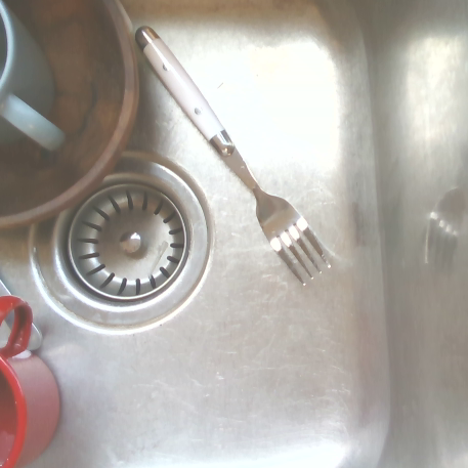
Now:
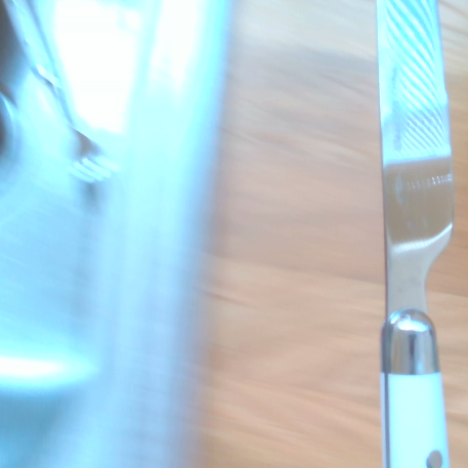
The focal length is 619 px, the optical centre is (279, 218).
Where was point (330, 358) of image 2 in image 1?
out of view
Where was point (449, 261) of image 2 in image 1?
out of view
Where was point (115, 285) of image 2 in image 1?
out of view
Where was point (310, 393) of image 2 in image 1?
out of view
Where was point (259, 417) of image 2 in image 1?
out of view
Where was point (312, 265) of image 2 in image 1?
out of view
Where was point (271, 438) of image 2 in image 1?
out of view
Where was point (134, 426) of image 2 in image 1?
out of view
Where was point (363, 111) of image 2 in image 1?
out of view
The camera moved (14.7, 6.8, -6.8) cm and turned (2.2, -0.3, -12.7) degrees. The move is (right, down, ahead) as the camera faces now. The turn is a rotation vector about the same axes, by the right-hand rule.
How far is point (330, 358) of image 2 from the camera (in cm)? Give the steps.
In image 1: out of view, so can't triangulate
Depth by eye ≈ 26.5 cm
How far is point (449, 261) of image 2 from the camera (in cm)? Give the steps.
In image 1: out of view, so can't triangulate
Depth by eye ≈ 26.8 cm
